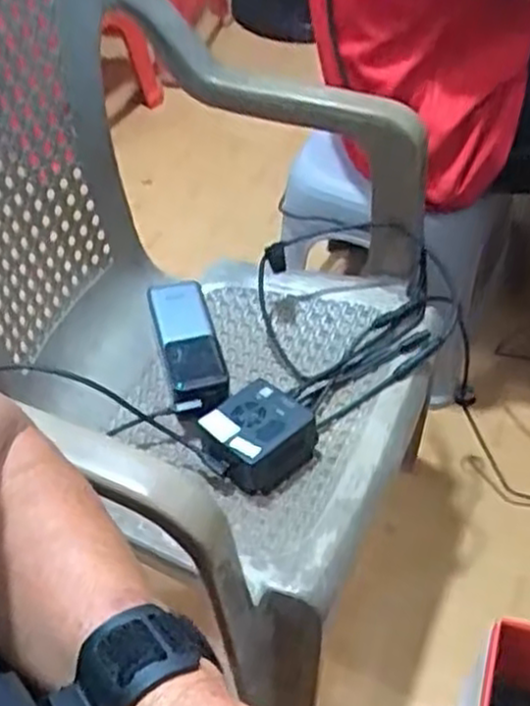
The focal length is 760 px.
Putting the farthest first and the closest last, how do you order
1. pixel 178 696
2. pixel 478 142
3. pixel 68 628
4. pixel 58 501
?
pixel 478 142 > pixel 58 501 > pixel 68 628 > pixel 178 696

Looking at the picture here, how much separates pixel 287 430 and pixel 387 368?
134 millimetres

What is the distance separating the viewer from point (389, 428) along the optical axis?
0.668m

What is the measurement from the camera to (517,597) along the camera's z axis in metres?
0.898

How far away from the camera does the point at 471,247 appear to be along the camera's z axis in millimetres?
993

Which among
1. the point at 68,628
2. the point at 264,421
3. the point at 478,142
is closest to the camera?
the point at 68,628

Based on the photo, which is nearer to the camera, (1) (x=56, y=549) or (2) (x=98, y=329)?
(1) (x=56, y=549)

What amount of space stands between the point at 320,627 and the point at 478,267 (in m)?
0.612

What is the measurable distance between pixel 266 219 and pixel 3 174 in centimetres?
90.0

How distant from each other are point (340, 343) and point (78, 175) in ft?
0.964

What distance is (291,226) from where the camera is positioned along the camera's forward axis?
1.044 metres

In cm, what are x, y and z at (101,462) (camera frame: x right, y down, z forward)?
(-9.5, 6.4, 43.8)

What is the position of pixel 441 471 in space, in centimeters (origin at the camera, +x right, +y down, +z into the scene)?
(23.8, 16.0, 101.1)

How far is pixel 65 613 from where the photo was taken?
284mm

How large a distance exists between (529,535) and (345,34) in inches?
25.10

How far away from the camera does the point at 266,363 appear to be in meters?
0.770

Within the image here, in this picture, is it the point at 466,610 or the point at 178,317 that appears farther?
the point at 466,610

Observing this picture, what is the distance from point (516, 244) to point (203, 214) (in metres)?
0.824

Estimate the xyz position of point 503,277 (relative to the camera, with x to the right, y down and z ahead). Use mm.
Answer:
(317, -99, 1022)

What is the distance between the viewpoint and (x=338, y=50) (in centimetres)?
89.5

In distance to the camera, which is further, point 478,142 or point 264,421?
point 478,142

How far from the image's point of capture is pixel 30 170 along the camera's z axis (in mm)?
686

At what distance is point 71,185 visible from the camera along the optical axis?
722 mm
